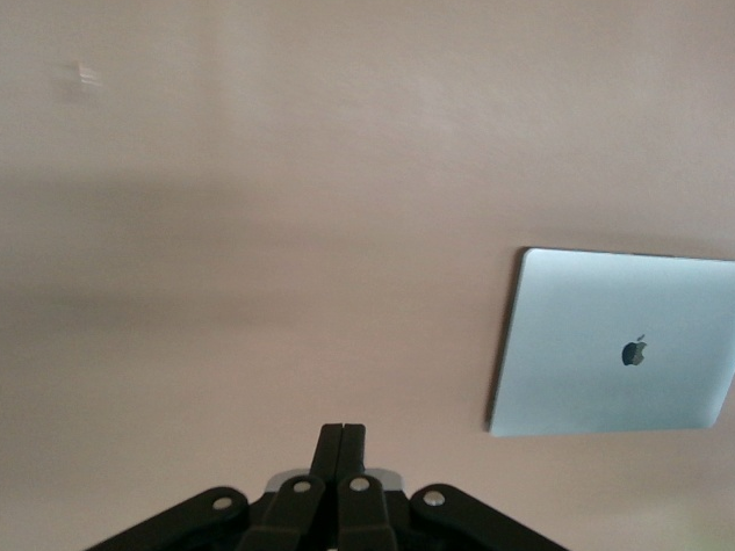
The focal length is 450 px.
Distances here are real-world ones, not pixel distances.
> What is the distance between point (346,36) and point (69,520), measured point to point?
around 51.1 cm
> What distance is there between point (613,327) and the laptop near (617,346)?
around 2.4 cm
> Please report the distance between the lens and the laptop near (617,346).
around 49.0 cm
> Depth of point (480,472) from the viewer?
around 50.9 cm
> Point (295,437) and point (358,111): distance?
around 31.7 cm
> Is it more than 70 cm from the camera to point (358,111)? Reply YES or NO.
NO
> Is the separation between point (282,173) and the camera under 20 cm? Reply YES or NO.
NO
